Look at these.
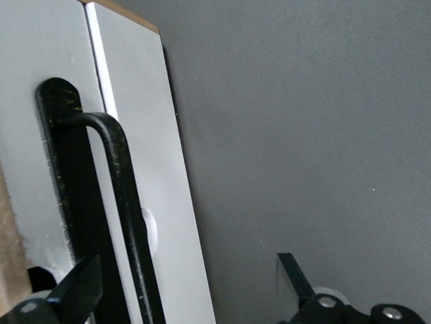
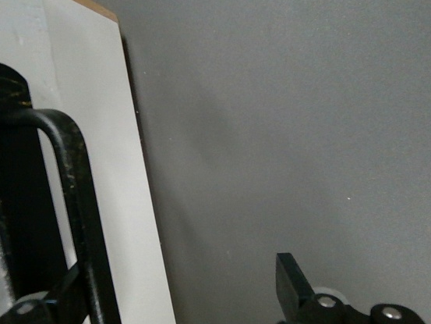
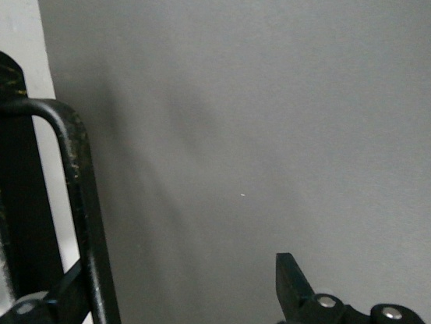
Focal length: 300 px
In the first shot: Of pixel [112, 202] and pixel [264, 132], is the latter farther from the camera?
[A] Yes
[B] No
[A] Yes
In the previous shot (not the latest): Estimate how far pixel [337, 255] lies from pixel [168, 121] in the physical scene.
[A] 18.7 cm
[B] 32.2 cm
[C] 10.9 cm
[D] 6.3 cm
[A] 18.7 cm
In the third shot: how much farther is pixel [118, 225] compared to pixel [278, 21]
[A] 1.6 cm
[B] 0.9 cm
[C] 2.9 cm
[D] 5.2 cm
[D] 5.2 cm
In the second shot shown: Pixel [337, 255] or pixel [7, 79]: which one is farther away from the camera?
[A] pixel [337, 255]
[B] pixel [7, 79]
[A] pixel [337, 255]
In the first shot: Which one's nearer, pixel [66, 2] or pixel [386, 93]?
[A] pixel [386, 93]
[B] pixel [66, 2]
[B] pixel [66, 2]
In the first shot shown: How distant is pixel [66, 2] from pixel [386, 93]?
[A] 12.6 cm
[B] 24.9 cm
[B] 24.9 cm
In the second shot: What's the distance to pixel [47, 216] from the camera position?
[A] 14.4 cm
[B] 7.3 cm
[A] 14.4 cm
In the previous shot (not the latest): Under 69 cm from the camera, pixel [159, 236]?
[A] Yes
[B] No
[A] Yes
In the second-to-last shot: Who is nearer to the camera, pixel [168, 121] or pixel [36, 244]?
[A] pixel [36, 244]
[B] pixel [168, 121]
[A] pixel [36, 244]
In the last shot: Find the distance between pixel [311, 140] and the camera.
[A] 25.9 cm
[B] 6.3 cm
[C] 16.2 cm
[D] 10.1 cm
[A] 25.9 cm
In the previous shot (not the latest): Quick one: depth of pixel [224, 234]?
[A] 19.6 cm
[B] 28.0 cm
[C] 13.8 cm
[B] 28.0 cm
